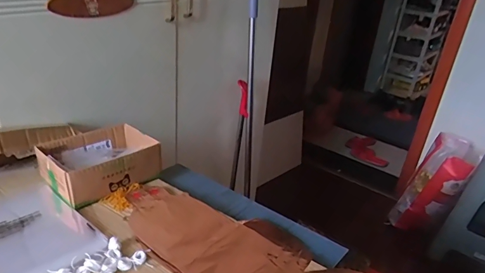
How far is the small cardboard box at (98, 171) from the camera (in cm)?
71.6
